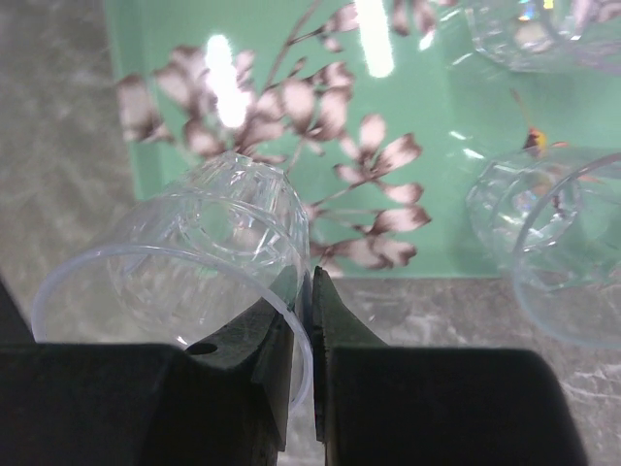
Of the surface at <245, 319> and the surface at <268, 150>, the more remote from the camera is the surface at <268, 150>.
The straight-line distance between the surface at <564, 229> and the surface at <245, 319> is 8.8 in.
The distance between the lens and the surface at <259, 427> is 2.5 in.
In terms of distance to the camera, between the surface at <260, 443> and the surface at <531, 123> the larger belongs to the surface at <531, 123>.
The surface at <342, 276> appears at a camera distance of 10.0 in.
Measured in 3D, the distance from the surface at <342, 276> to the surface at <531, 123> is 5.7 in.
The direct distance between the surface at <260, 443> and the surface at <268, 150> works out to 7.3 in.
